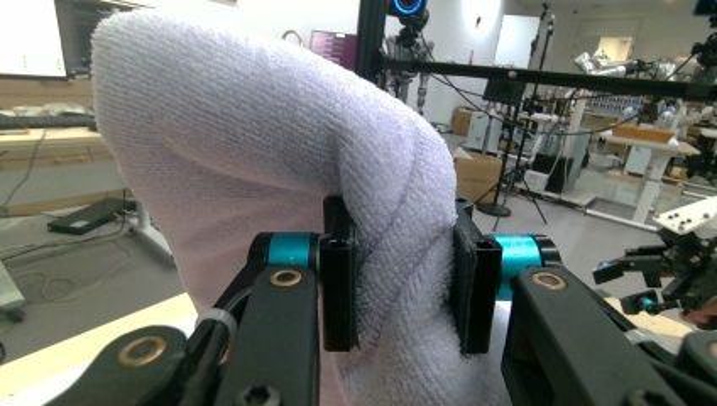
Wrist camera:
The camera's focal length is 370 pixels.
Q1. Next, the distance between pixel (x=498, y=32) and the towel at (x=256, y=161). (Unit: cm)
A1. I get 521.6 cm.

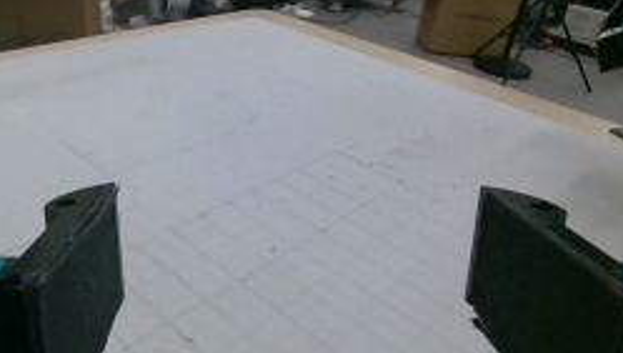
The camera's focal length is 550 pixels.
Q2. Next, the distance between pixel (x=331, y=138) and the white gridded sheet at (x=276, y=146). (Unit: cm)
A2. I get 4.2 cm.

